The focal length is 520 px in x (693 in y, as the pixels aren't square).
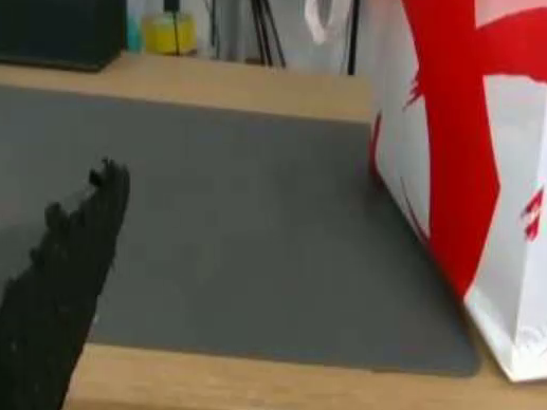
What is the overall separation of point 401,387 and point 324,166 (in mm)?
264

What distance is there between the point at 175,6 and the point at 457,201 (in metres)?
1.317

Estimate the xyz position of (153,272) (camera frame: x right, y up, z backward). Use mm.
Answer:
(-83, -35, -360)

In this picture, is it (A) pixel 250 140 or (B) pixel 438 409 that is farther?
(A) pixel 250 140

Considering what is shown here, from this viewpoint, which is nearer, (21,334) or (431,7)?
(21,334)

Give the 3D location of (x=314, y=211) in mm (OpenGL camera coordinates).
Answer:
(36, -5, -446)

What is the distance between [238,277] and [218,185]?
127mm

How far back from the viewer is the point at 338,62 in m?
2.906

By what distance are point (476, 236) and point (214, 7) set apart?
5.779 feet

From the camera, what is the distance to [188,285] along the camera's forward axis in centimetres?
35.1

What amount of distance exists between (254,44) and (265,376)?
8.614ft

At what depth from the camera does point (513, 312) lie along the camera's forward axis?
0.281 meters

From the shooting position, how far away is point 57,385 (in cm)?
9.5

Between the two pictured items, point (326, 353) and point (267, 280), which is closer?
point (326, 353)

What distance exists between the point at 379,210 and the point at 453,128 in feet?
0.532

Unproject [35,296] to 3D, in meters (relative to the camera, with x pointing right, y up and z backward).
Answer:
(-0.040, -0.011, -0.087)

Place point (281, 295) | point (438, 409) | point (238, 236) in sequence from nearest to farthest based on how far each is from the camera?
point (438, 409) < point (281, 295) < point (238, 236)

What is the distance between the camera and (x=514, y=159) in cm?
27.0

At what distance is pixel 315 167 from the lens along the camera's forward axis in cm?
52.8

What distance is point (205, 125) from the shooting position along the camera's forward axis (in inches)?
23.63

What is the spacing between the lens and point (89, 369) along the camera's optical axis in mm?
285

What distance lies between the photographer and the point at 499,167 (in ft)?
0.912

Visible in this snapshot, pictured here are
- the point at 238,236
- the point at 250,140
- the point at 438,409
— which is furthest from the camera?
the point at 250,140
